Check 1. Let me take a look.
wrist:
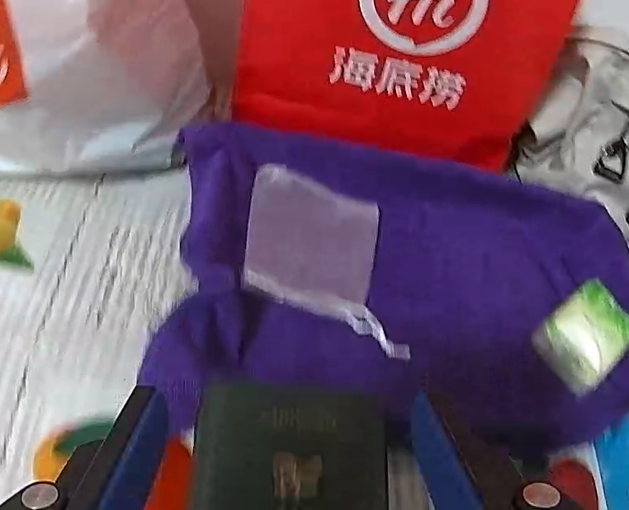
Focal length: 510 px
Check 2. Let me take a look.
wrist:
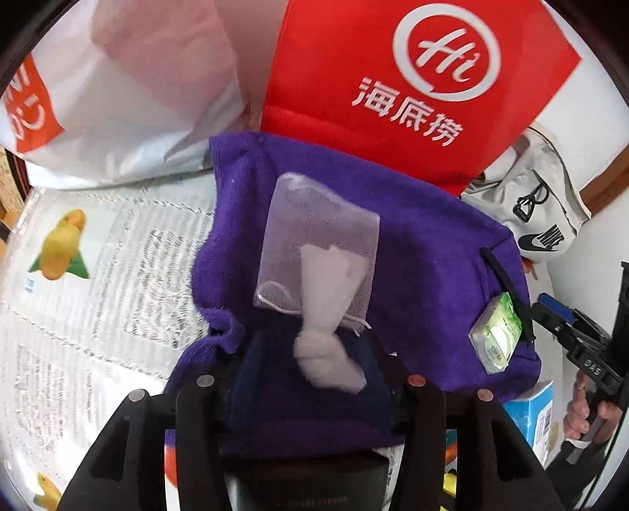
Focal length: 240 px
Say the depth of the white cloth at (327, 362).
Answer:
13.2 cm.
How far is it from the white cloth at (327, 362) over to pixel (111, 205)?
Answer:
20.3 cm.
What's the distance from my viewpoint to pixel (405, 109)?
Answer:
14.7 cm.
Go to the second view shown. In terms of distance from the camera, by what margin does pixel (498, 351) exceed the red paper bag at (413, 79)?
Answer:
4.7 cm.
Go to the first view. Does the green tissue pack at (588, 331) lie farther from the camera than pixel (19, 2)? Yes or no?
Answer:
Yes.
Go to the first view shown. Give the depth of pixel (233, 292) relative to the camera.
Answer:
25.5 cm.
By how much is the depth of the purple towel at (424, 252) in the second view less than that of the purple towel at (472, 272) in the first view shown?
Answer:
14.4 cm.
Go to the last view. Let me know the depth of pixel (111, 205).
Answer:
14.2 cm.
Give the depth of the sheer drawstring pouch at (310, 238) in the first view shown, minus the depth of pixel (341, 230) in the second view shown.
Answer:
14.9 cm.
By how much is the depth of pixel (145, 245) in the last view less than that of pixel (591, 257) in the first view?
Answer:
23.6 cm.
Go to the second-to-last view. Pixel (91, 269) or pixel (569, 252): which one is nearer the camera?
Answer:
Pixel (91, 269).
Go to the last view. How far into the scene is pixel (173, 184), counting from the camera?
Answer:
16.6 cm.
